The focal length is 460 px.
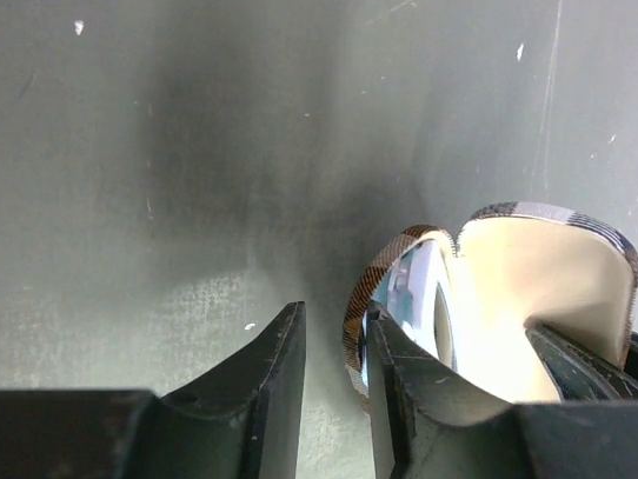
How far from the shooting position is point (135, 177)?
0.426ft

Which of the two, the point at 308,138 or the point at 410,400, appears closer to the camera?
the point at 410,400

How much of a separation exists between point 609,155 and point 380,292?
0.210m

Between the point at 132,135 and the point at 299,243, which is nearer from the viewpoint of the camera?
the point at 132,135

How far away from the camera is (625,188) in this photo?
300 millimetres

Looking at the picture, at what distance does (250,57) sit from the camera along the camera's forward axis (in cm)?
13.5

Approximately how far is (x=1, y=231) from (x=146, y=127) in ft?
0.146

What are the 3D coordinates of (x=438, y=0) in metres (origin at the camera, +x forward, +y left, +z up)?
(0.163, -0.042, 0.085)

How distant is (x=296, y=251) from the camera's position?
17.0 cm

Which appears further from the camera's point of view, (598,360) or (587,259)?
(598,360)

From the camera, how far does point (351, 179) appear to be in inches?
6.75

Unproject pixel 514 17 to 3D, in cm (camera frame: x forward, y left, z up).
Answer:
(18.7, -8.0, 9.1)

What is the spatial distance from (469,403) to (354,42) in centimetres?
12.2

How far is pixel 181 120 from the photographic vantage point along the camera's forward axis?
13.1 centimetres

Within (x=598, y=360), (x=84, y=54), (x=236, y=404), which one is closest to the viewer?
(x=236, y=404)

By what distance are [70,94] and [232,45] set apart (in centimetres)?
4.5

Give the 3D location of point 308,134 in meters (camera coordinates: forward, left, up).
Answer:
(0.155, 0.003, 0.035)

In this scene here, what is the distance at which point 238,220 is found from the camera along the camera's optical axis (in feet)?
0.500

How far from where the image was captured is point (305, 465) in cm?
22.2

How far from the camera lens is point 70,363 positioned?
0.139m

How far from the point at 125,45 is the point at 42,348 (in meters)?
0.088

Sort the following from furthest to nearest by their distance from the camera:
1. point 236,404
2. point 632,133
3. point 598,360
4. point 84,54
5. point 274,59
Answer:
point 632,133 → point 598,360 → point 274,59 → point 84,54 → point 236,404

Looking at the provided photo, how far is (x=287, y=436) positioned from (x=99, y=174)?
0.274 feet
